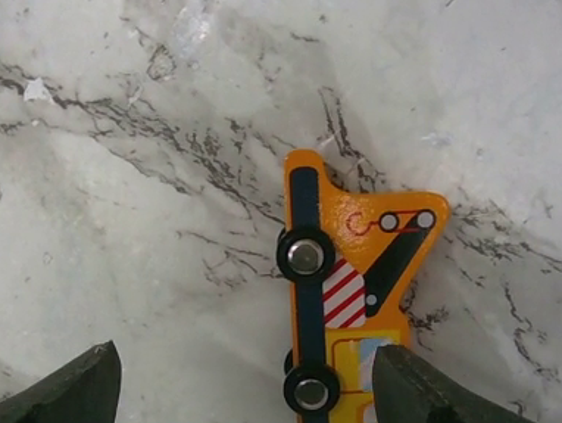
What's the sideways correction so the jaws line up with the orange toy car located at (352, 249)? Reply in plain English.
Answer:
The arm's lateral step to align the jaws with the orange toy car located at (352, 249) is 29 mm to the right.
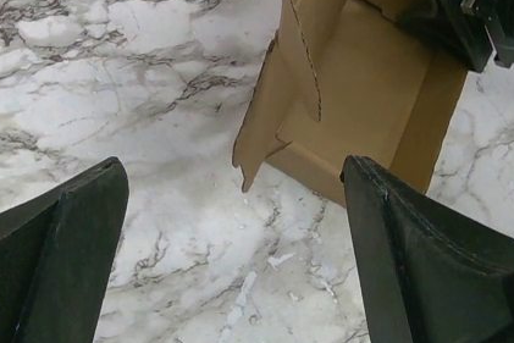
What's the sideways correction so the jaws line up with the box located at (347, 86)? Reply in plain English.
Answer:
The arm's lateral step to align the jaws with the box located at (347, 86) is 77 mm to the right.
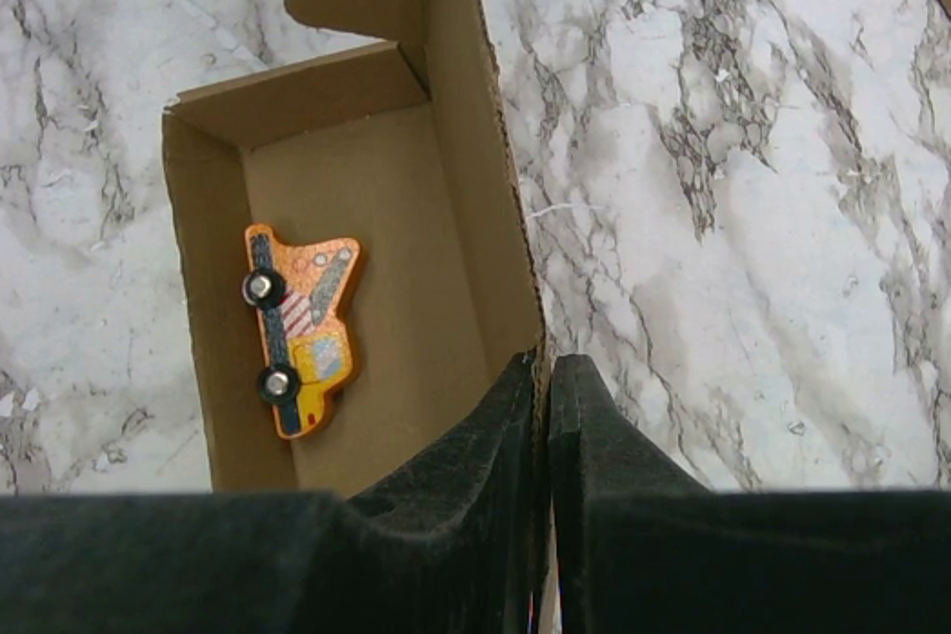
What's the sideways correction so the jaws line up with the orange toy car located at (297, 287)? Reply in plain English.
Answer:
The arm's lateral step to align the jaws with the orange toy car located at (297, 287) is 107 mm to the left.
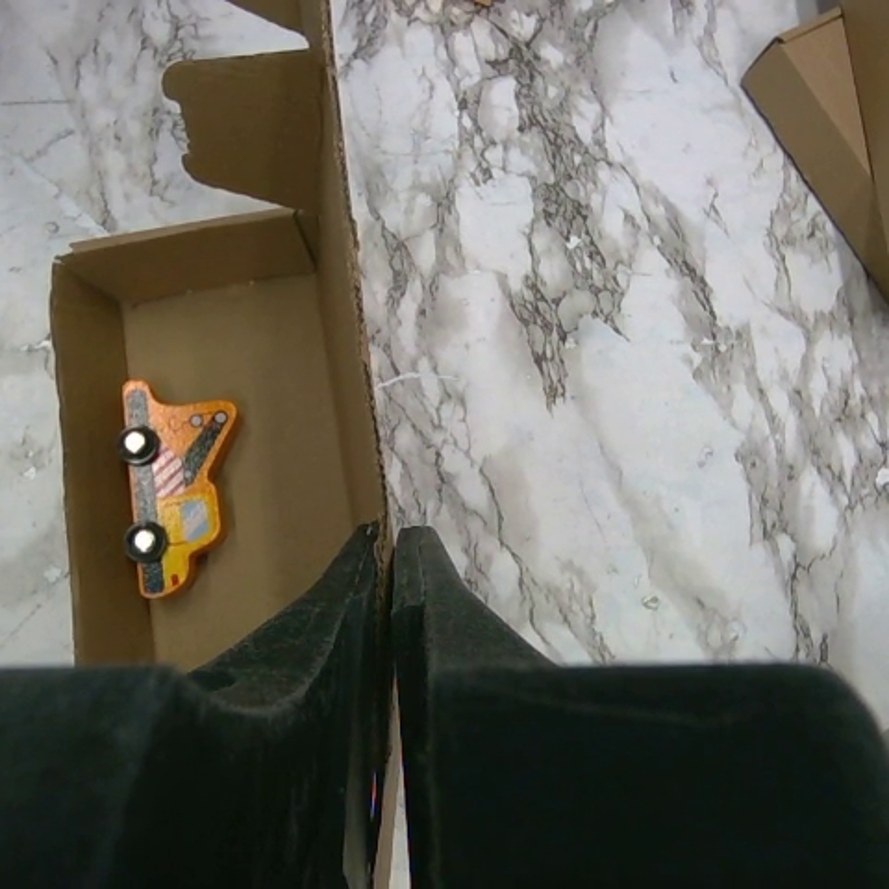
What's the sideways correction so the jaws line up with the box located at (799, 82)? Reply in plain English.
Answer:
The arm's lateral step to align the jaws with the box located at (799, 82) is 212 mm to the right.
